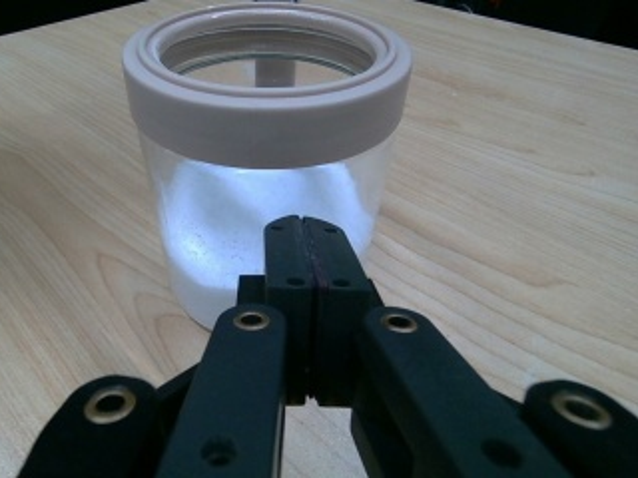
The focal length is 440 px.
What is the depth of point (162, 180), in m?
0.122
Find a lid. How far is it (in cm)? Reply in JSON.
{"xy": [270, 72], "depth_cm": 15.3}
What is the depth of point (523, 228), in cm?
20.3
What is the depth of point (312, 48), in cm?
14.4
